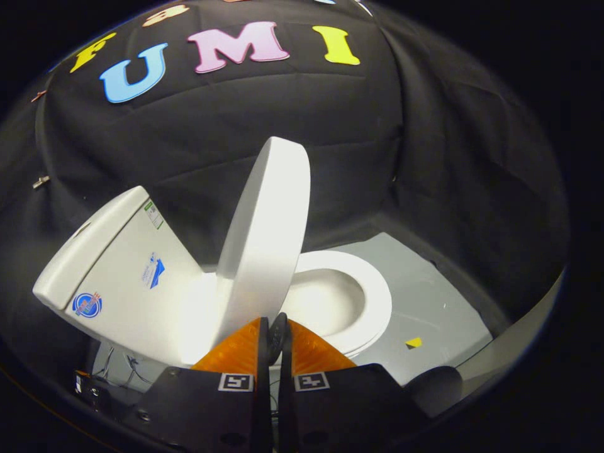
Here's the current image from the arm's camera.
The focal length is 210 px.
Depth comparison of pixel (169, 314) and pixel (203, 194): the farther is pixel (203, 194).
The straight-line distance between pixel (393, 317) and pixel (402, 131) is 94.3 centimetres.
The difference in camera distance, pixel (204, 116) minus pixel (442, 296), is -10.5 centimetres.
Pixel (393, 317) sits 64.4 centimetres from the camera.
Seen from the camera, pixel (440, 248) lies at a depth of 87.1 centimetres.
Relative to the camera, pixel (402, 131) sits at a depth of 83.3 centimetres.
